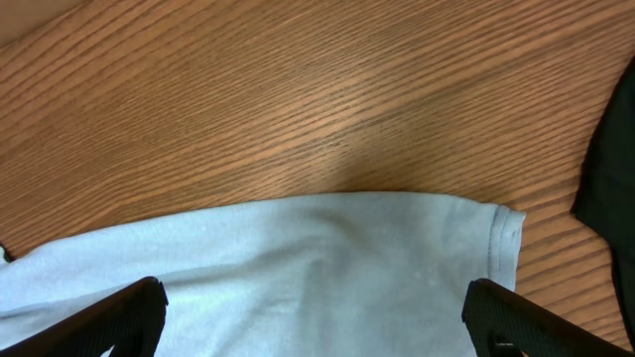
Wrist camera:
Operator: In this image, which is closer: the point at <616, 99> or the point at <35, 250>? Answer in a sentence.
Robot: Between the point at <616, 99> and the point at <35, 250>, the one more in the foreground is the point at <616, 99>.
Operator: Looking at this photo, what's the depth of the point at <537, 22>? In cm, please. Answer in a sentence.
Robot: The depth at the point at <537, 22> is 20.2 cm.
Operator: is the point at <571, 15> further away than 50 cm from cam
Write 1 for yes and 0 for no.
Robot: 0
Operator: the depth at the point at <494, 34>? In cm, please. Answer in a sentence.
Robot: The distance from the camera to the point at <494, 34> is 20.6 cm.
Operator: what depth is the point at <482, 45> at
In cm, please. Answer in a sentence.
Robot: The point at <482, 45> has a depth from the camera of 20.7 cm.
Operator: What distance is the point at <463, 278> from the camera at? In cm, please. Answer in a sentence.
Robot: Looking through the camera, the point at <463, 278> is about 21.4 cm away.
